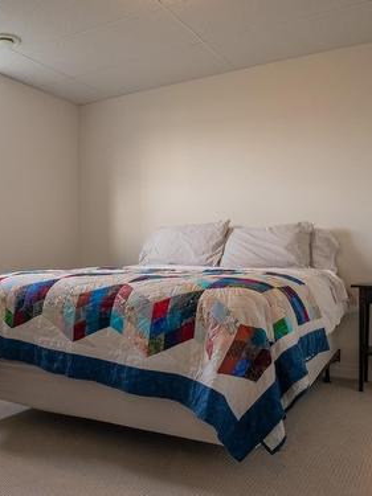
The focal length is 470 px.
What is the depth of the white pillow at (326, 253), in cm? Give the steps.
Edge pixels: (325, 229), (325, 269)
Real size ≈ 27.8 cm
Size in the image = 269 - 229 = 40 px
Depth = focal length · real size / size in the image = 470 · 27.8 / 40 = 326.6 cm
